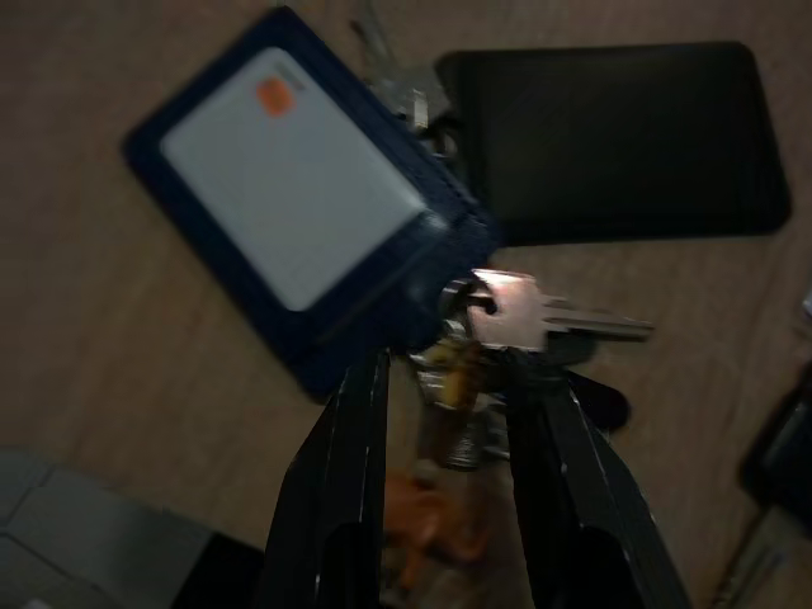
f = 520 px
* **the black wallet maximum length (cm):** 10.2
